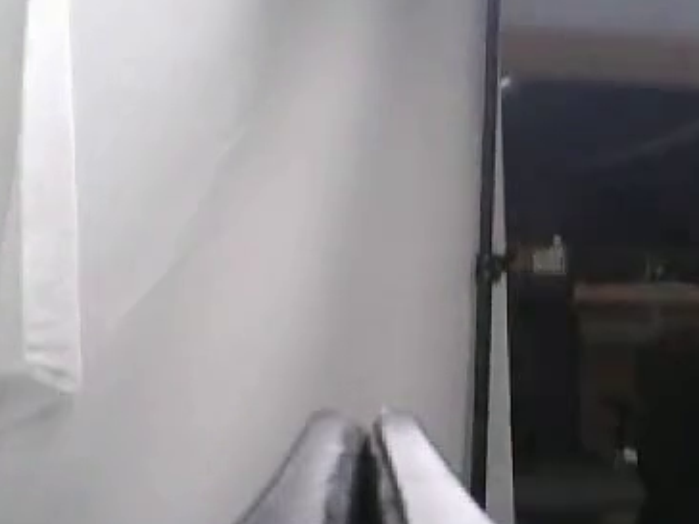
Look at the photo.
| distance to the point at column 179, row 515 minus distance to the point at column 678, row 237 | -2.68 meters |
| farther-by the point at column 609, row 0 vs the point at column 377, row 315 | 2.31 meters |
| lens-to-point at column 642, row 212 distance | 3.65 meters |
